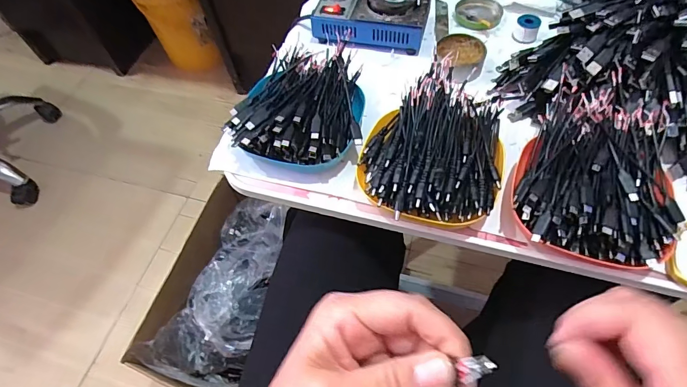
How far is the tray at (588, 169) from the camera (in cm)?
38.8
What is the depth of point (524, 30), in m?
0.524
